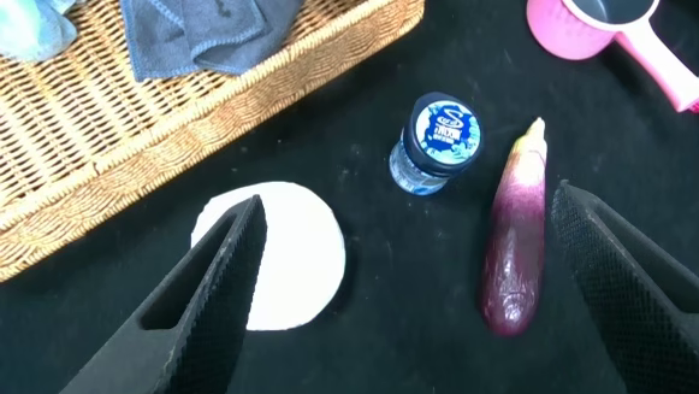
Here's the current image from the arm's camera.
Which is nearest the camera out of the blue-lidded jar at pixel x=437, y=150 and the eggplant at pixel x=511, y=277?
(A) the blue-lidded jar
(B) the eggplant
(A)
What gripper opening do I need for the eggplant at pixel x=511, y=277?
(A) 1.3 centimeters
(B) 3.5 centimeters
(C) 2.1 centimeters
(B)
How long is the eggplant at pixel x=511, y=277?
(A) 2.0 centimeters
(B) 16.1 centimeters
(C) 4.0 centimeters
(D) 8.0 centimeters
(B)
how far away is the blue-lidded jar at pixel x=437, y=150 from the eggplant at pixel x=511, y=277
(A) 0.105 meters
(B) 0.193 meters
(A)
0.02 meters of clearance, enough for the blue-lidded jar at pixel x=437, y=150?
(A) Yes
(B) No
(B)
